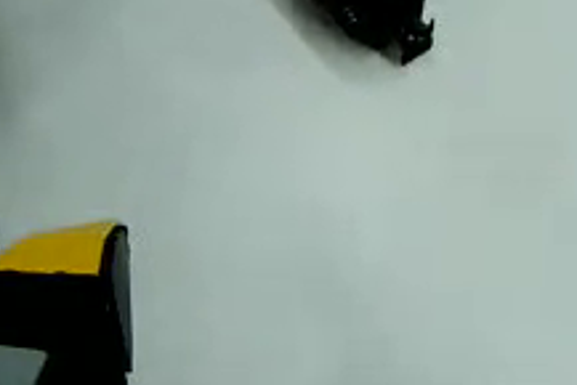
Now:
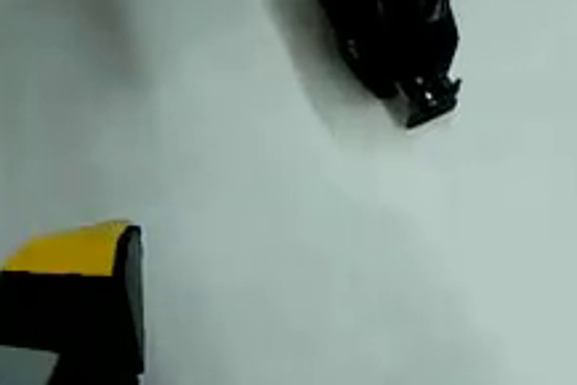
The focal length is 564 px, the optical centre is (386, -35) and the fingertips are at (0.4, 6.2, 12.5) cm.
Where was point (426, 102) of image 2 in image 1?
[411, 42]
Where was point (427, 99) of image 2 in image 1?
[411, 40]
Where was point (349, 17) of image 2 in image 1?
out of view
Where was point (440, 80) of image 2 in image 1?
[417, 25]
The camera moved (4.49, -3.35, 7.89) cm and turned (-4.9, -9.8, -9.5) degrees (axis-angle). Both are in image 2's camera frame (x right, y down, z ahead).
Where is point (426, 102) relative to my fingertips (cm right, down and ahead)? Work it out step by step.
Same point in image 1: (411, 42)
Lens distortion: small
Corrected for the turn = (411, 42) rotated by (4.9, 9.8, 9.5) degrees = (499, 6)
Parallax in y = 6 - 102 = -96 px
Pixels from centre = 6 - (-35) = 41 px
Depth = (focal length * move down - pixels from centre * move ahead) / parallax = (564 * (-3.35) - 41 * 7.89) / (-96) = (-1889.4 - 323.49) / (-96) = -2212.89 / (-96) = 23.1 cm
Right of the camera = (x - centre x) * depth / focal length = (426 - 386) * 23.1 / 564 = 1.6 cm
Down from the camera = (y - centre y) * depth / focal length = (102 - (-35)) * 23.1 / 564 = 5.6 cm
Offset = (right, down, depth) - fingertips = (1.6, 5.6, 23.1) - (0.4, 6.2, 12.5) = (1.2, -0.6, 10.6) cm
Between the fingers? no
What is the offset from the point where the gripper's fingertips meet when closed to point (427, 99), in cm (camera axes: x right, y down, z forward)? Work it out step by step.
Same point in image 1: (411, 40)
Lens distortion: small
Corrected for the turn = (411, 40) rotated by (4.9, 9.8, 9.5) degrees = (499, 4)
Parallax in y = 4 - 99 = -95 px
Pixels from centre = 4 - (-35) = 39 px
Depth = (focal length * move down - pixels from centre * move ahead) / parallax = (564 * (-3.35) - 39 * 7.89) / (-95) = (-1889.4 - 307.71) / (-95) = -2197.11 / (-95) = 23.1 cm
Right of the camera = (x - centre x) * depth / focal length = (427 - 386) * 23.1 / 564 = 1.7 cm
Down from the camera = (y - centre y) * depth / focal length = (99 - (-35)) * 23.1 / 564 = 5.5 cm
Offset = (right, down, depth) - fingertips = (1.7, 5.5, 23.1) - (0.4, 6.2, 12.5) = (1.3, -0.7, 10.6) cm
Between the fingers? no
